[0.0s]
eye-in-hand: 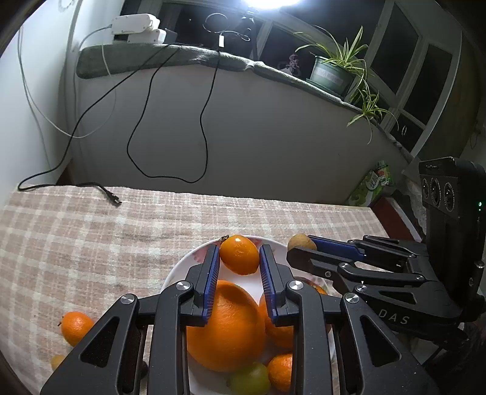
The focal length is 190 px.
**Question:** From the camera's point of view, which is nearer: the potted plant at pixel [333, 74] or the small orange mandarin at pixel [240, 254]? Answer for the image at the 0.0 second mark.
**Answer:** the small orange mandarin

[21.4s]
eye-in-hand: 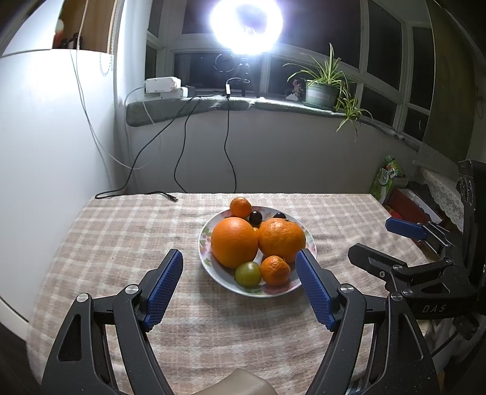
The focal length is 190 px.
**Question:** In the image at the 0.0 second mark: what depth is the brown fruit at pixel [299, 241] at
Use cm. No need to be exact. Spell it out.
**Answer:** fifteen centimetres

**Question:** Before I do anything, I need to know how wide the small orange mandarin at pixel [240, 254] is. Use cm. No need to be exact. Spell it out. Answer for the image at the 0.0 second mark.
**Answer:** three centimetres

